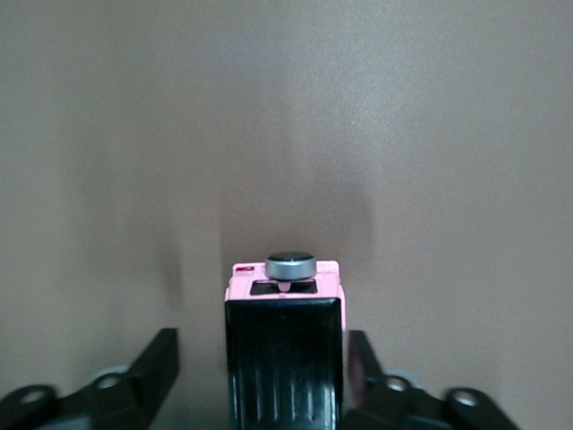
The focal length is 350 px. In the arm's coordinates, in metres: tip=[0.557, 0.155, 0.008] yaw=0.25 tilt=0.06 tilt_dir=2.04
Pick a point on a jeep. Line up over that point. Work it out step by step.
Jeep: at (285, 344)
Spot straight below the gripper: (265, 342)
Offset right in the image ≈ 0.009 m
Offset up in the image ≈ 0.016 m
Image right, in the arm's axes = (cos(yaw), sin(yaw)) = (cos(0.25), sin(0.25)) = (0.969, 0.247)
Image up, in the arm's axes = (-sin(yaw), cos(yaw)) = (-0.247, 0.969)
Move = offset right × image right + offset up × image up = 0.009 × (0.969, 0.247) + 0.016 × (-0.247, 0.969) = (0.005, 0.018) m
Goal = tip + move = (0.557, 0.155) + (0.005, 0.018) = (0.562, 0.173) m
Distance to move = √(0.005² + 0.018²) = 0.019 m
Lined up before moving (within 0.02 m)? 0.019 < 0.02, so yes
